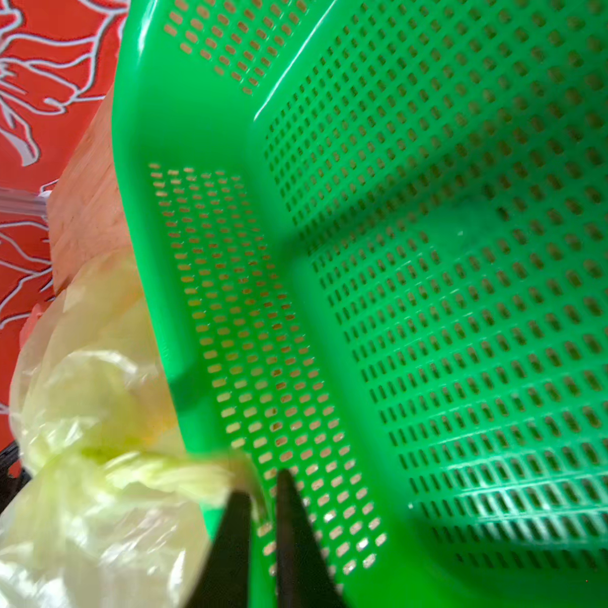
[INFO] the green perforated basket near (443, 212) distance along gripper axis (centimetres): 10.9
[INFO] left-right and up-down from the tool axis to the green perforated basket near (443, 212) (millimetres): 88 right, then 47 up
